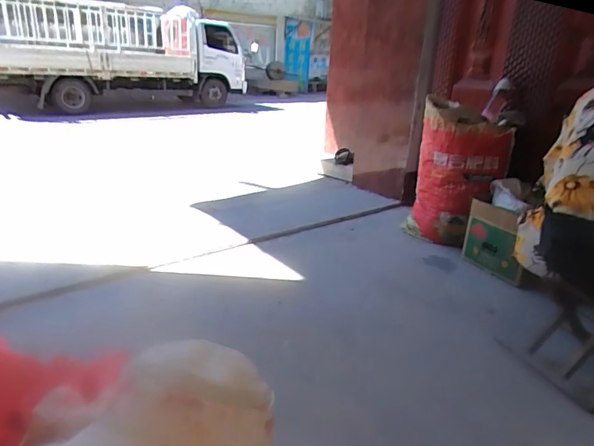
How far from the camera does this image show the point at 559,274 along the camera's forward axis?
40.31 inches

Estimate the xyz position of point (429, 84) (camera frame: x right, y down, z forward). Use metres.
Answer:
(0.639, -0.666, 2.019)

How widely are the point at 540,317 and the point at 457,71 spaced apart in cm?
122.9

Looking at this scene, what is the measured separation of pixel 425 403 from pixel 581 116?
80.8 centimetres

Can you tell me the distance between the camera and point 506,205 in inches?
61.31

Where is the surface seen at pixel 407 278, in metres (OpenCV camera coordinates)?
(0.447, 0.224, 1.687)

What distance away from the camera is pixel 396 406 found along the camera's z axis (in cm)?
107.0

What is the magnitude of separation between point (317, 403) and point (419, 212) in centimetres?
113.1

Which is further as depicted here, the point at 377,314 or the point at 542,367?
the point at 377,314

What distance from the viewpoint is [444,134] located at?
5.600 ft

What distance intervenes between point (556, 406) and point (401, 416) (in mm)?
364

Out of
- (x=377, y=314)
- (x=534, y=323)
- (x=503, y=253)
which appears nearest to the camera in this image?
(x=534, y=323)

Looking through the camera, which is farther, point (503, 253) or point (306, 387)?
point (503, 253)

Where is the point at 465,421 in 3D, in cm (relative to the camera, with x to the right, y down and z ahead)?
(41.9, 49.3, 103.7)

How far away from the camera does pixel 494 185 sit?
165.8 cm

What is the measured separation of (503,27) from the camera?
5.695 feet

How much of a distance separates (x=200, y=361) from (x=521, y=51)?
1888mm

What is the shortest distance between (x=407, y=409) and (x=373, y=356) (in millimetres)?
178

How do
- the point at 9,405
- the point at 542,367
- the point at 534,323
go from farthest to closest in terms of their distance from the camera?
1. the point at 534,323
2. the point at 542,367
3. the point at 9,405

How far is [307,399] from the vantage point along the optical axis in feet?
3.617

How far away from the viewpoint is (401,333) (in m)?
1.325

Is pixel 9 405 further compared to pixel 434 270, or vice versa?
pixel 434 270

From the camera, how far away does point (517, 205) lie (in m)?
1.519
